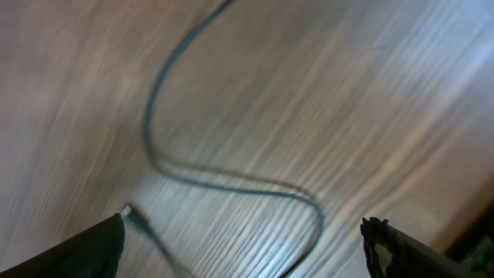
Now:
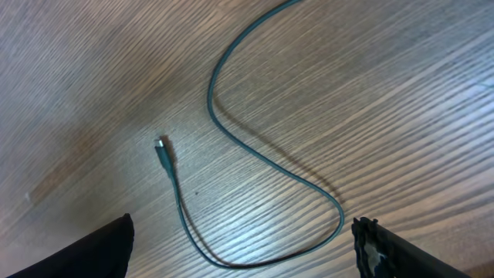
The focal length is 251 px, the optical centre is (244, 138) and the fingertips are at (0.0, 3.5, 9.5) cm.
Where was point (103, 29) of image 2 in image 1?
[37, 133]
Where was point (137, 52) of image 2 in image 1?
[76, 135]
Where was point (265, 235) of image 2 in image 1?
[260, 256]
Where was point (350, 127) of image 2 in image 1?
[284, 129]
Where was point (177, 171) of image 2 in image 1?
[153, 229]
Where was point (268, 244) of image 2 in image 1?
[268, 263]
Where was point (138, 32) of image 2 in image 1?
[69, 115]
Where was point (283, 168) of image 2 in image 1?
[246, 189]
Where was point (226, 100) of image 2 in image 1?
[169, 149]
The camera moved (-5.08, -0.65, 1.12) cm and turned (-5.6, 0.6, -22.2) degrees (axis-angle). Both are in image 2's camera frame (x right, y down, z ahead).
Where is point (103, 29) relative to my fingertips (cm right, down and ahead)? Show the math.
In image 1: (37, 133)
Lens distortion: small
With the camera's turn undone = (37, 133) rotated by (5.6, -0.6, 22.2) degrees = (50, 28)
Parallax in x = 50 - 103 = -53 px
Pixels from centre = 50 - 244 = -194 px
Depth = (focal length * move right - pixels from centre * move ahead) / parallax = (251 * (-5.08) - (-194) * 1.12) / (-53) = (-1275.08 - (-217.28)) / (-53) = -1057.8 / (-53) = 20.0 cm
Right of the camera = (x - centre x) * depth / focal length = (103 - 244) * 20.0 / 251 = -11.2 cm
Down from the camera = (y - centre y) * depth / focal length = (29 - 138) * 20.0 / 251 = -8.7 cm
Offset = (right, down, depth) - fingertips = (-11.2, -8.7, 20.0) - (0.0, 3.5, 9.5) = (-11.2, -12.2, 10.5) cm
Would closing now pinch that exact spot? no
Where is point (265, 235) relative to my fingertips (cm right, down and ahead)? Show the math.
In image 1: (260, 256)
Lens distortion: small
With the camera's turn undone = (260, 256) rotated by (5.6, -0.6, 22.2) degrees = (217, 225)
Parallax in x = 217 - 265 = -48 px
Pixels from centre = 217 - 244 = -27 px
Depth = (focal length * move right - pixels from centre * move ahead) / parallax = (251 * (-5.08) - (-27) * 1.12) / (-48) = (-1275.08 - (-30.24)) / (-48) = -1244.84 / (-48) = 25.9 cm
Right of the camera = (x - centre x) * depth / focal length = (265 - 244) * 25.9 / 251 = 2.2 cm
Down from the camera = (y - centre y) * depth / focal length = (235 - 138) * 25.9 / 251 = 10.0 cm
Offset = (right, down, depth) - fingertips = (2.2, 10.0, 25.9) - (0.0, 3.5, 9.5) = (2.2, 6.5, 16.4) cm
Would closing now pinch that exact spot? no
